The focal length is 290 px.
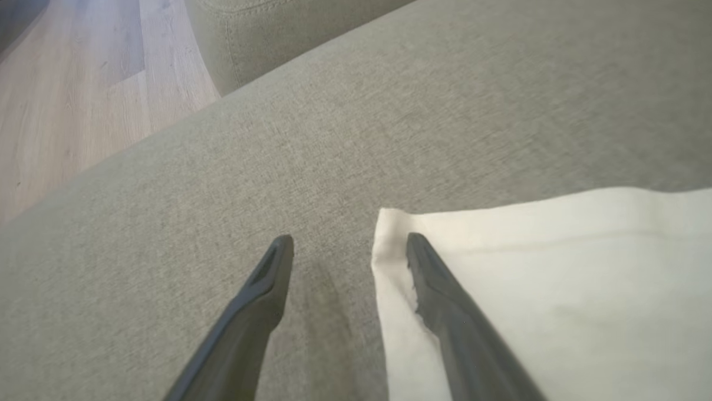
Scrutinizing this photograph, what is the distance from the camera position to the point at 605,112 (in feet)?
0.37

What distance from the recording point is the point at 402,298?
95 millimetres

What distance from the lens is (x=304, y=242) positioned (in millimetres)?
112

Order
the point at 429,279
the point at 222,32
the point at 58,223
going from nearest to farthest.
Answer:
the point at 429,279
the point at 58,223
the point at 222,32

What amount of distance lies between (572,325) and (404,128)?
9.0 centimetres

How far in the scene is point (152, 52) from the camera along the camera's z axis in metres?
0.85

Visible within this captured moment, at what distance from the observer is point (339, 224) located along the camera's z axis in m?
0.11

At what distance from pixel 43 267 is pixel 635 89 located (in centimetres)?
29.0

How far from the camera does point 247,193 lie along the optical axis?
0.422ft

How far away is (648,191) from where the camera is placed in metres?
0.10

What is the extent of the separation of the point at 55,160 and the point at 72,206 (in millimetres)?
902

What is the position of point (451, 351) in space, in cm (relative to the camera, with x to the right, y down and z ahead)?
(2.2, 3.5, 6.7)

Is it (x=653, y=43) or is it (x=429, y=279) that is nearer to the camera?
(x=429, y=279)

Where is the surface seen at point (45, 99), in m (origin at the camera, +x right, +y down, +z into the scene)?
(-1.017, -0.330, 0.854)

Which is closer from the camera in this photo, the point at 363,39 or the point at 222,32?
the point at 363,39

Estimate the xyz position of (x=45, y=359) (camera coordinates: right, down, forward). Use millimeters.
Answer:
(-135, 70, 113)

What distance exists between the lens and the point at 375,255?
0.336 ft

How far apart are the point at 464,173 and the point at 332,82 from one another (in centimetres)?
8.6

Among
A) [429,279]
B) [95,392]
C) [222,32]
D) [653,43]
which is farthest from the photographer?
[222,32]

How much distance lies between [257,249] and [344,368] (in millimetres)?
54

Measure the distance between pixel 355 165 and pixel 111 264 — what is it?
0.402 ft

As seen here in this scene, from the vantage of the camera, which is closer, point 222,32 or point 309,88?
point 309,88

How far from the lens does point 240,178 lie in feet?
0.44
